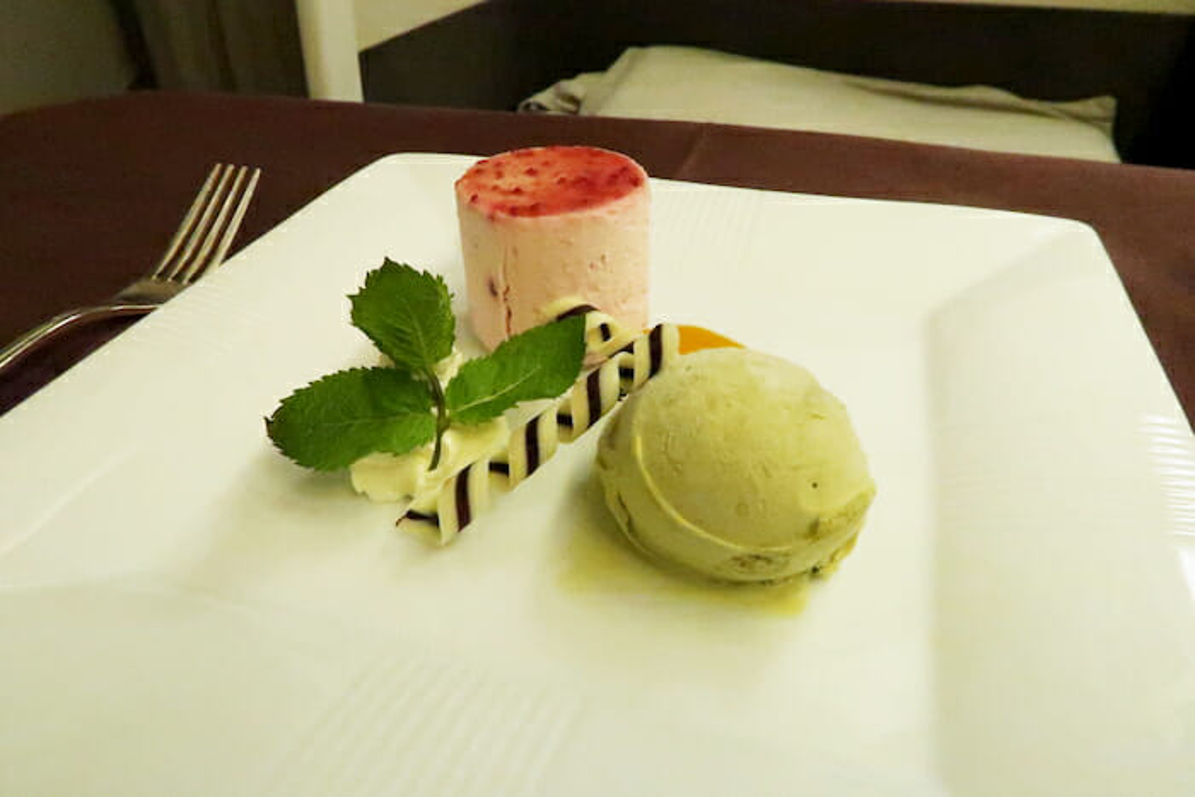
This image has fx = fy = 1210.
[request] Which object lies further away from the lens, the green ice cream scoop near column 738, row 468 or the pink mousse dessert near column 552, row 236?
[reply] The pink mousse dessert.
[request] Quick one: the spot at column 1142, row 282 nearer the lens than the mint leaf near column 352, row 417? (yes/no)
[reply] No.
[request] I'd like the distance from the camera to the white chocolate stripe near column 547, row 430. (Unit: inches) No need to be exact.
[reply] Around 9 inches.
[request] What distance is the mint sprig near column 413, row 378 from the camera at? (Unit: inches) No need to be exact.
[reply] Around 10 inches.
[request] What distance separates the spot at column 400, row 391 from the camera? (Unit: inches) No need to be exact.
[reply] Around 9 inches.
